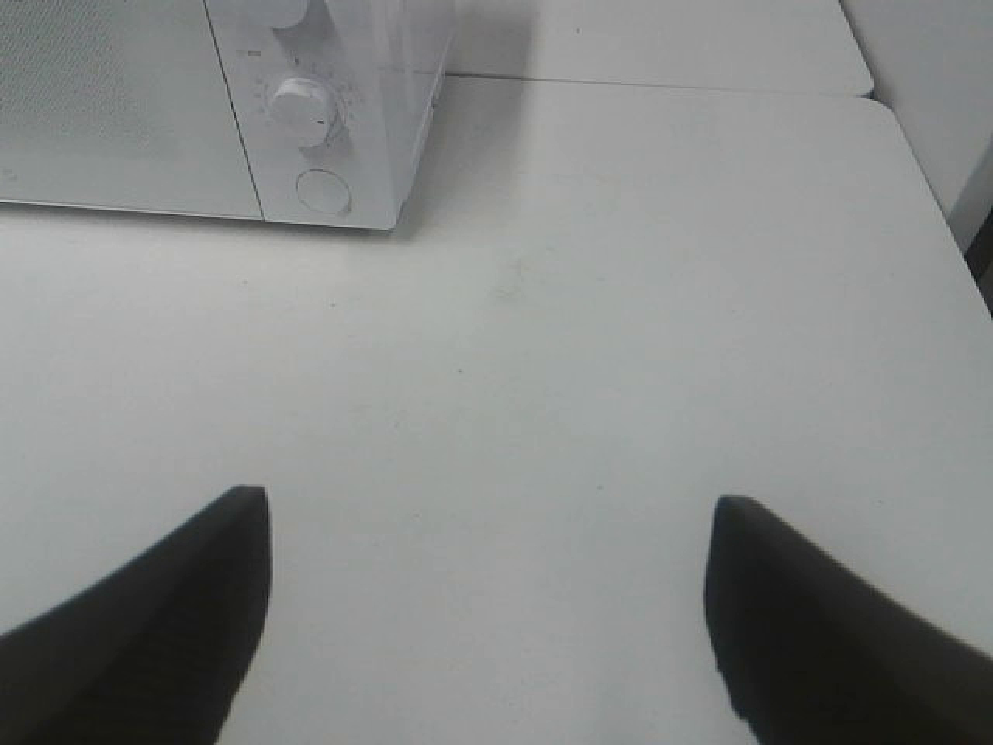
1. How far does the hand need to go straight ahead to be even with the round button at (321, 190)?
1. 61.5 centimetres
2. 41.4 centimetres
2
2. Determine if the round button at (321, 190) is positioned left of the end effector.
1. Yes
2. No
1
